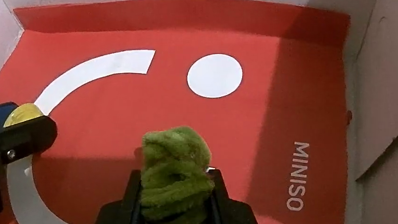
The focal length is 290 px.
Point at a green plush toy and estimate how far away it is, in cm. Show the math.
Pixel: (174, 177)
Endpoints: (141, 180), (211, 180)
Span in the image = 211 - 141 = 70 px
Real span ≈ 2.6 cm
Depth = focal length × real span / span in the image = 290 × 2.6 / 70 = 10.8 cm
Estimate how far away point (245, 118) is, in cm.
15.1
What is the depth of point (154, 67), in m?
0.189
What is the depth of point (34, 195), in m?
0.146
